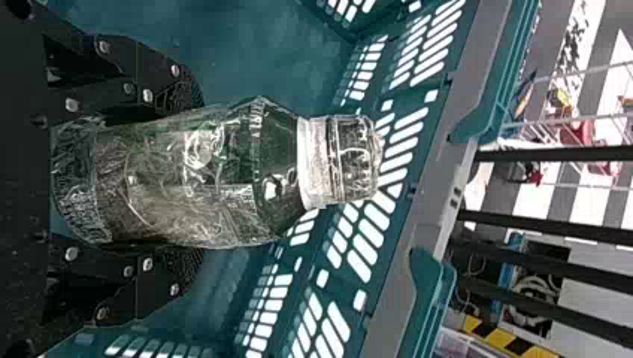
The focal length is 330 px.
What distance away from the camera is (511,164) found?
205.7cm

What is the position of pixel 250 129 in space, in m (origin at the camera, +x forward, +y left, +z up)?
(0.134, 0.029, 0.020)

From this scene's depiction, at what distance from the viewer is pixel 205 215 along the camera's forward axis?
0.457ft

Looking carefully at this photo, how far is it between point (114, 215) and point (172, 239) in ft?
0.09

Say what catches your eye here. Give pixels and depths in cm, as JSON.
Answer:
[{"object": "bottle", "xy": [202, 175], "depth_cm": 13.5}]

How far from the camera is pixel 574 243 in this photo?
5.218ft

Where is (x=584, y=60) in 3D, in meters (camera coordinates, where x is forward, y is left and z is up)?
(2.285, -1.872, 0.835)

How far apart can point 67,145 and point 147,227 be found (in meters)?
0.06

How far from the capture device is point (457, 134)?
0.717 ft

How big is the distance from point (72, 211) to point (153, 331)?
0.23 m

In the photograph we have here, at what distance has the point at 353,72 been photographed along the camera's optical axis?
412mm

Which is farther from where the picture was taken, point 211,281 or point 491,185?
point 491,185

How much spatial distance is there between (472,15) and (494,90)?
85 mm

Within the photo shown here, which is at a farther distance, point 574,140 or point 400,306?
point 574,140

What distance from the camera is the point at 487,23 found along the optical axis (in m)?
0.24

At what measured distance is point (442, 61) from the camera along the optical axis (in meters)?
0.27

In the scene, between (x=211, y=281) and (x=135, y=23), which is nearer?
(x=135, y=23)

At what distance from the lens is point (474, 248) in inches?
45.98
